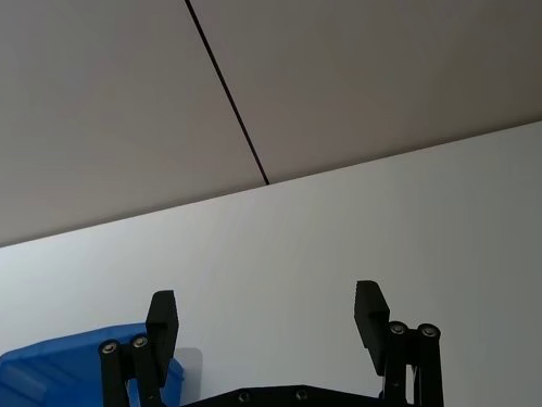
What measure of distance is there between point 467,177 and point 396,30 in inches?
7.03

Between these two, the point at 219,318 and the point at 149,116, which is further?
the point at 149,116

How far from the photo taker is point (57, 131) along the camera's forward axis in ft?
1.708

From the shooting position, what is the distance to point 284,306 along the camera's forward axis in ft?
1.457

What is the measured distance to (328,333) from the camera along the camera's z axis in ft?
1.346

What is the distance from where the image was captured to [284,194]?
55.2cm

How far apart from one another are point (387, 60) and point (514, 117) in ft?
0.576

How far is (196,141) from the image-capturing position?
53.2cm

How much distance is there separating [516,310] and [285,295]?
0.209 metres

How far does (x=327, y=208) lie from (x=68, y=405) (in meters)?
0.349

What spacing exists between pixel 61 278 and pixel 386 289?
42.9cm

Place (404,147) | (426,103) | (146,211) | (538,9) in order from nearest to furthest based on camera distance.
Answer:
(538,9)
(426,103)
(404,147)
(146,211)

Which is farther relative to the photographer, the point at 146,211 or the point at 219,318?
the point at 146,211

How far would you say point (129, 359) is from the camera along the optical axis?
5.68 inches

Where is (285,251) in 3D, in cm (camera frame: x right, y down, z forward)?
(1.6, 5.4, 49.1)

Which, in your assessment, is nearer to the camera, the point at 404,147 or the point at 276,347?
the point at 276,347

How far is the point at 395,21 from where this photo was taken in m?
0.421

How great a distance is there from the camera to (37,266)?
2.008 ft

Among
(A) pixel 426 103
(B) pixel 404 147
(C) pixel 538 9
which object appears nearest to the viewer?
(C) pixel 538 9

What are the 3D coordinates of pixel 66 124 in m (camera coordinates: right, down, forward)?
(-0.252, -0.098, 0.512)

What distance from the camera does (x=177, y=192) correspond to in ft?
1.952

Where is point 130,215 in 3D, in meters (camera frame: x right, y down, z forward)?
(-0.208, 0.018, 0.628)

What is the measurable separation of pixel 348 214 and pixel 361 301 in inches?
13.35
